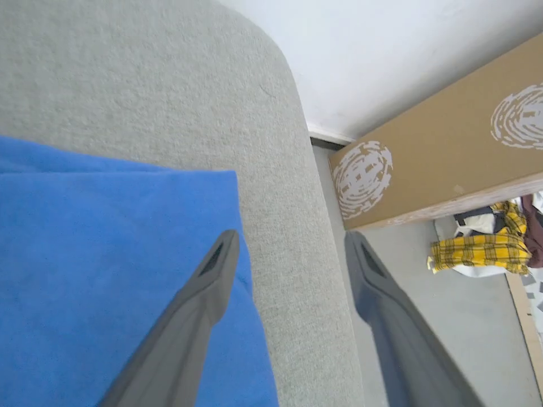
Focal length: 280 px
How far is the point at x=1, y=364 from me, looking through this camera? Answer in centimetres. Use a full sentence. Looking through the camera, the point at x=1, y=364 is about 11.6 centimetres away.
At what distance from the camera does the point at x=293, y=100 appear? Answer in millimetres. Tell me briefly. The point at x=293, y=100 sits 332 millimetres from the camera.
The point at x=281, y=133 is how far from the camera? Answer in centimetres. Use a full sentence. The range from the camera to the point at x=281, y=133 is 29.0 centimetres.
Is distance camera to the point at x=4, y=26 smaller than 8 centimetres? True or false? False
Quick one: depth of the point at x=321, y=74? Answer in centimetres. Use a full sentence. The estimated depth of the point at x=321, y=74 from the camera is 58.2 centimetres.
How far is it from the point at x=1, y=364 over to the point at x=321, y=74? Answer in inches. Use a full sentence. The actual distance between the point at x=1, y=364 and the point at x=321, y=74 is close to 24.3 inches.
